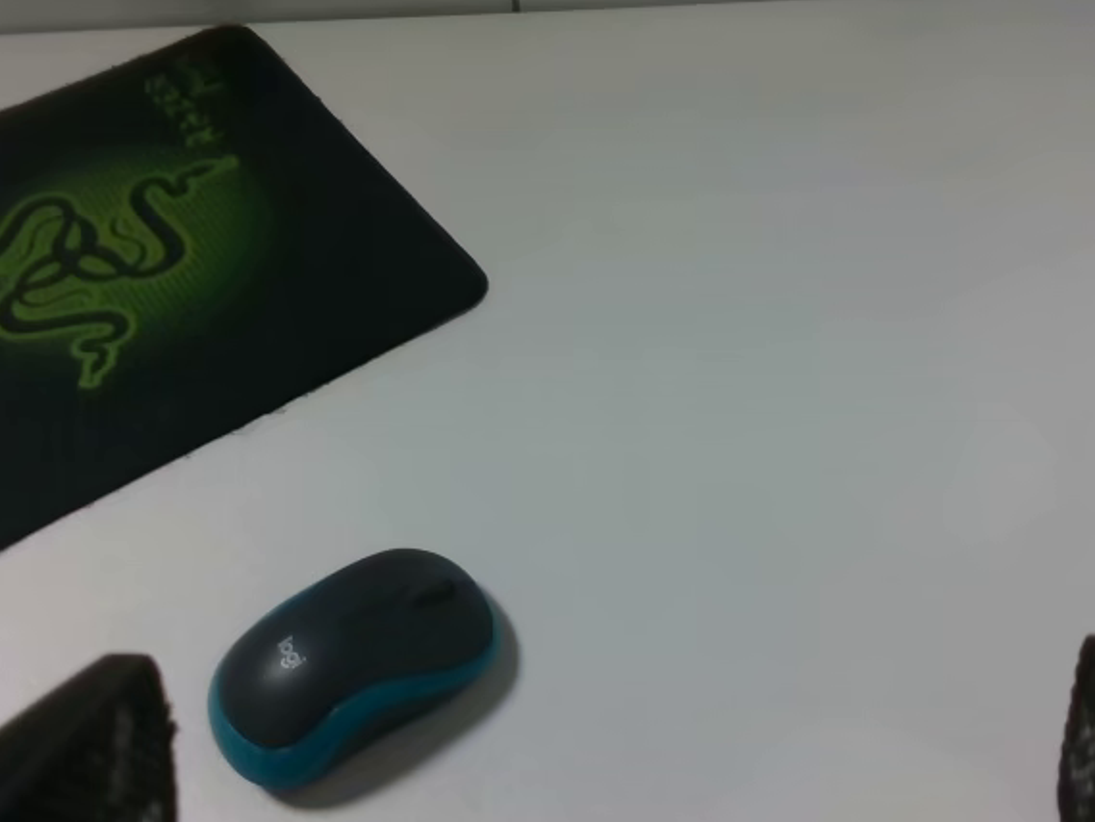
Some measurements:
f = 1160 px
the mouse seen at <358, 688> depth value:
0.368 m
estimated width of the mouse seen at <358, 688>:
0.055 m
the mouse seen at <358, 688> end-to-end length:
0.097 m
